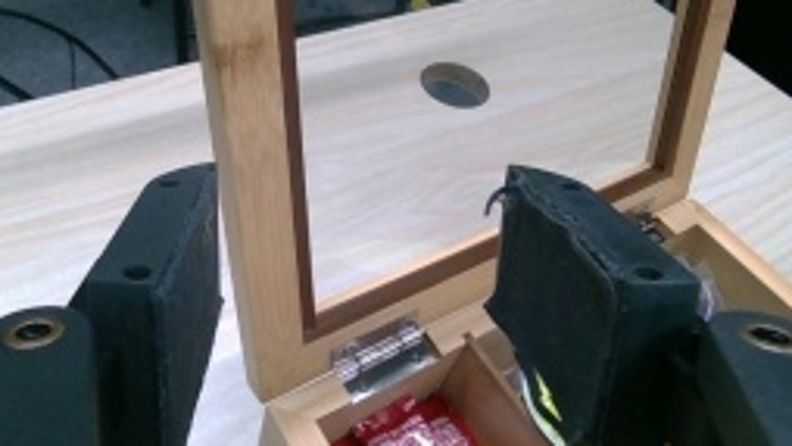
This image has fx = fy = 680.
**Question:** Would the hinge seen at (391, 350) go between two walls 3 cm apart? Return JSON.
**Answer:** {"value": true}

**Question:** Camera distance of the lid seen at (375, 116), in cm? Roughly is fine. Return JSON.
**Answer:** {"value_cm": 22}

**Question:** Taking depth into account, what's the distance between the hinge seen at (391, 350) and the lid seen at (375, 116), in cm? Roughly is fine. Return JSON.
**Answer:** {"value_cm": 9}

